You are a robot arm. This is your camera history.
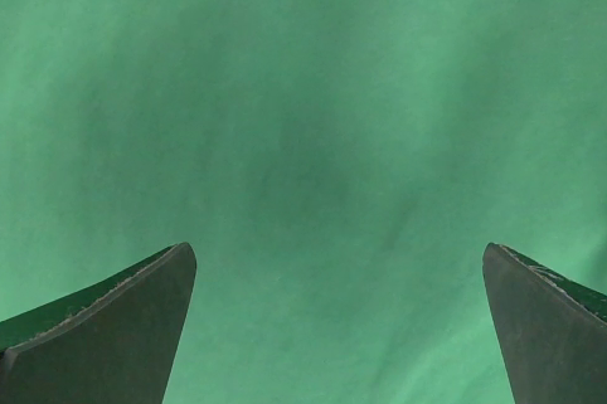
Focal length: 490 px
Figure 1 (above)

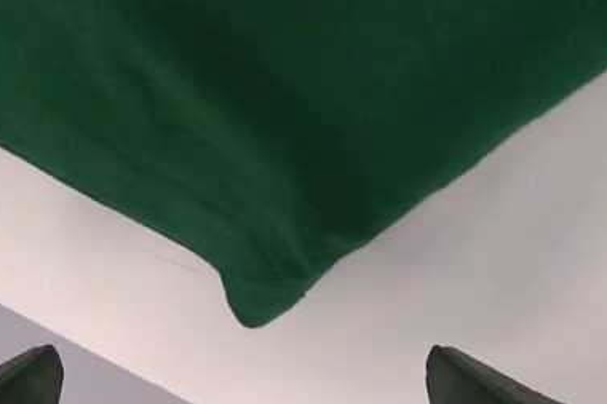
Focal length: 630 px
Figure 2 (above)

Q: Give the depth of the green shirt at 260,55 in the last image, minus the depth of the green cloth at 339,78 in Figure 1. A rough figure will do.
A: -37 mm.
